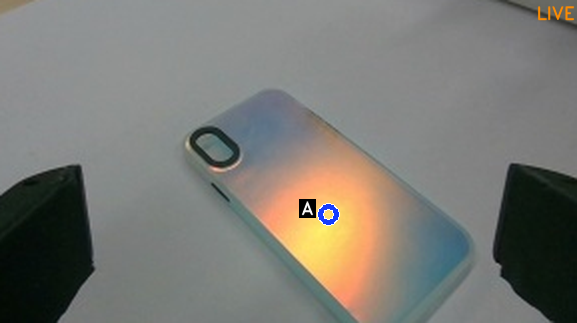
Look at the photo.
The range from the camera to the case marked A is 0.218 metres.
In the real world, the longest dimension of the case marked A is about 0.156 metres.
